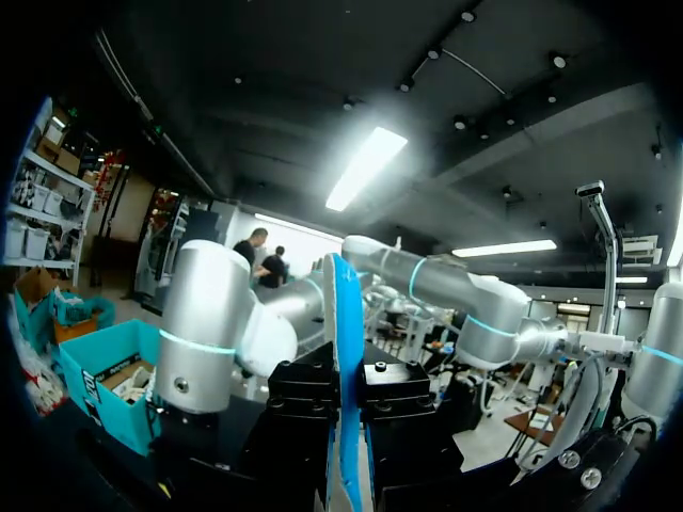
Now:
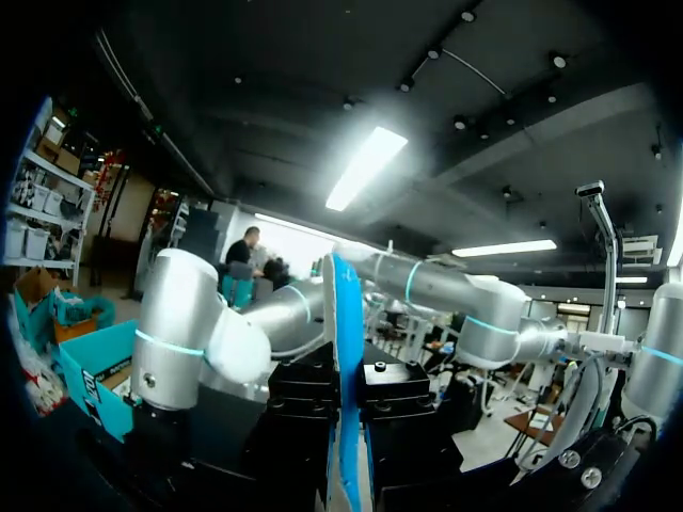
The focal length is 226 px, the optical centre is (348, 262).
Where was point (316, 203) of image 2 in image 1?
[316, 203]
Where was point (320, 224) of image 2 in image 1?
[320, 224]
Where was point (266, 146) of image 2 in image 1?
[266, 146]
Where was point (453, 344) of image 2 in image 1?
[452, 344]
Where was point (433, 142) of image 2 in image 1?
[433, 142]
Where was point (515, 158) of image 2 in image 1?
[515, 158]
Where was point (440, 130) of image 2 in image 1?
[440, 130]
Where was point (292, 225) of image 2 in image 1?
[292, 225]
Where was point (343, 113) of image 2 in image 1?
[343, 113]
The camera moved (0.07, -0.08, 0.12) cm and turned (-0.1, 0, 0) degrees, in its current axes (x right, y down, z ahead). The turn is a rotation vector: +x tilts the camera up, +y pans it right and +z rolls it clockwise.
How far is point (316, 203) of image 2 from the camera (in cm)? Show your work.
Same point in image 1: (316, 203)
Lens distortion: small
Corrected for the turn = (316, 203) rotated by (0.1, 0, 0) degrees = (316, 203)
Shift in x = 316 - 316 = 0 px, too small to triangulate
Depth by eye ≈ 489.3 cm
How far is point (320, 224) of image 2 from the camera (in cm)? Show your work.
Same point in image 1: (320, 224)
Lens distortion: small
Corrected for the turn = (320, 224) rotated by (0.1, 0, 0) degrees = (320, 224)
Shift in x = 320 - 320 = 0 px, too small to triangulate
Depth by eye ≈ 495.9 cm
